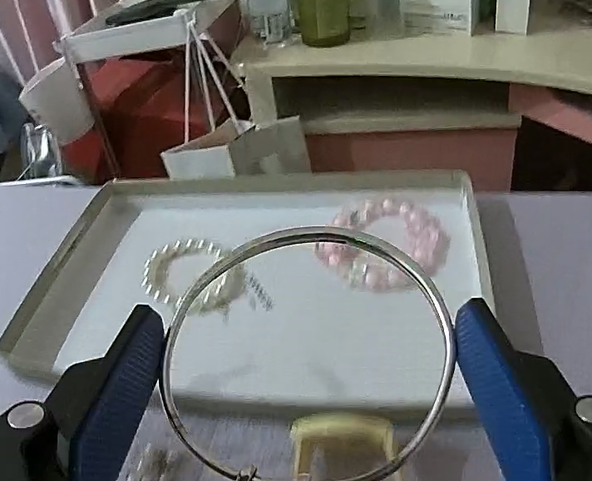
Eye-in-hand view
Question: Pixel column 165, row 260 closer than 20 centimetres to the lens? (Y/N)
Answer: N

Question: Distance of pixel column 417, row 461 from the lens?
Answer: 23.2 centimetres

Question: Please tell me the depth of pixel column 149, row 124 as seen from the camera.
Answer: 72.9 centimetres

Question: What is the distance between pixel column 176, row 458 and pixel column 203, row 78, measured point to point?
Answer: 53.2 centimetres

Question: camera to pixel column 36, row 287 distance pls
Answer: 32.8 centimetres

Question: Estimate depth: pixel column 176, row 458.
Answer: 25.2 centimetres

